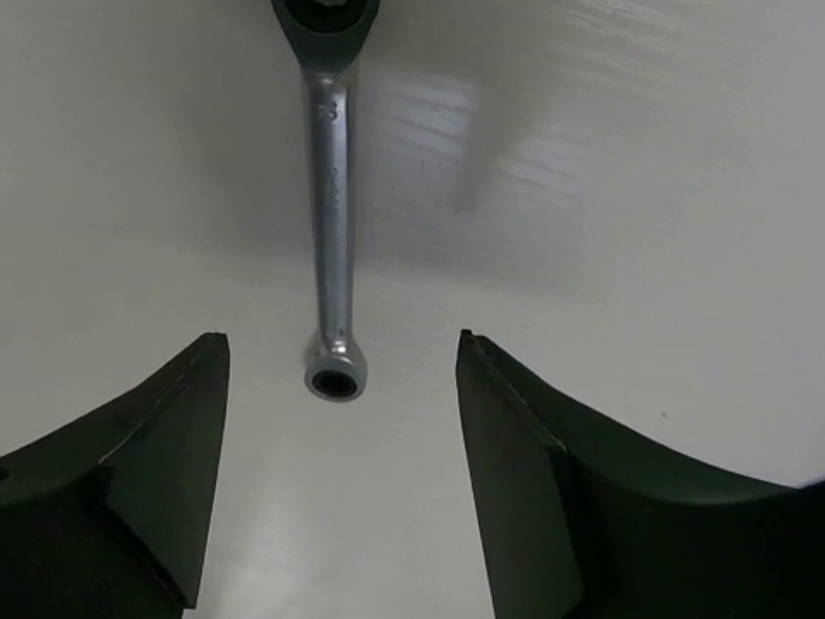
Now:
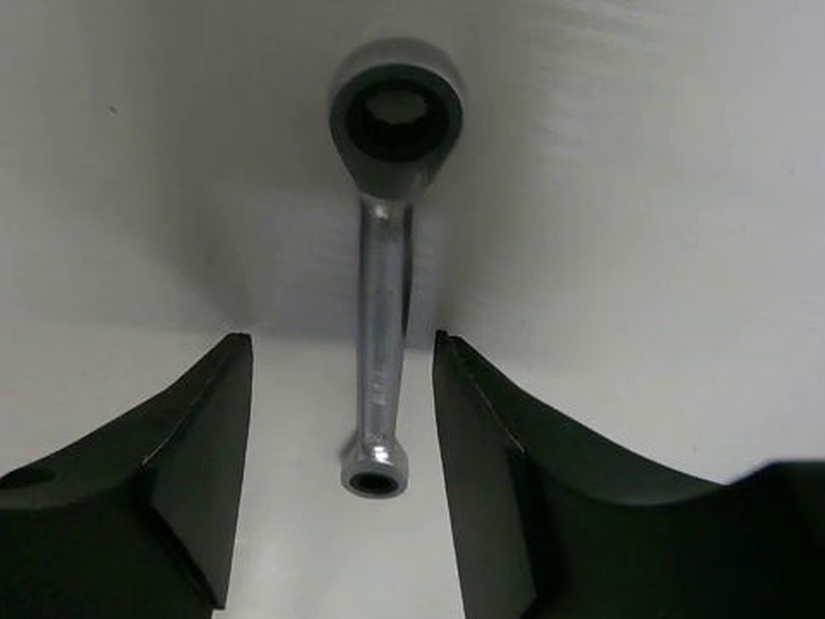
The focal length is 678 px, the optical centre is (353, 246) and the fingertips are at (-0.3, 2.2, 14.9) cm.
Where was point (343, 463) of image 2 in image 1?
[306, 363]
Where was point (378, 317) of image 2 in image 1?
[330, 200]
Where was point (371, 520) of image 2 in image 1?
[332, 423]
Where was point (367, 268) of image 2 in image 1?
[319, 146]
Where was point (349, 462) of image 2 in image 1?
[310, 360]
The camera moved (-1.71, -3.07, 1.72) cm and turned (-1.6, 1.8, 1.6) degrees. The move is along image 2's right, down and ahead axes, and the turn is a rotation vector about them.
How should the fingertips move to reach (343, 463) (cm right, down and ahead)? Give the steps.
In image 1: (306, 363)
Lens distortion: small
Corrected for the turn = (306, 363) rotated by (1.6, -1.8, -1.6) degrees = (288, 345)
Shift in y = 345 − 463 = -118 px
Pixels from centre = 345 − 246 = 99 px
Depth = (focal length × move down − pixels from centre × move ahead) / shift = (678 × (-3.07) − 99 × 1.72) / (-118) = (-2081.46 − 170.28) / (-118) = -2251.74 / (-118) = 19.1 cm
Right of the camera = (x − centre x) × depth / focal length = (343 − 353) × 19.1 / 678 = -0.3 cm
Down from the camera = (y − centre y) × depth / focal length = (463 − 246) × 19.1 / 678 = 6.1 cm
Offset = (right, down, depth) − fingertips = (-0.3, 6.1, 19.1) − (-0.3, 2.2, 14.9) = (0.0, 3.9, 4.2) cm
Between the fingers? no
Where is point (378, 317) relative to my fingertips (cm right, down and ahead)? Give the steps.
In image 1: (330, 200)
Lens distortion: small
Corrected for the turn = (330, 200) rotated by (1.6, -1.8, -1.6) degrees = (307, 182)
Shift in y = 182 − 317 = -135 px
Pixels from centre = 182 − 246 = -64 px
Depth = (focal length × move down − pixels from centre × move ahead) / shift = (678 × (-3.07) − (-64) × 1.72) / (-135) = (-2081.46 − (-110.08)) / (-135) = -1971.38 / (-135) = 14.6 cm
Right of the camera = (x − centre x) × depth / focal length = (378 − 353) × 14.6 / 678 = 0.5 cm
Down from the camera = (y − centre y) × depth / focal length = (317 − 246) × 14.6 / 678 = 1.5 cm
Offset = (right, down, depth) − fingertips = (0.5, 1.5, 14.6) − (-0.3, 2.2, 14.9) = (0.8, -0.7, -0.3) cm
Between the fingers? yes
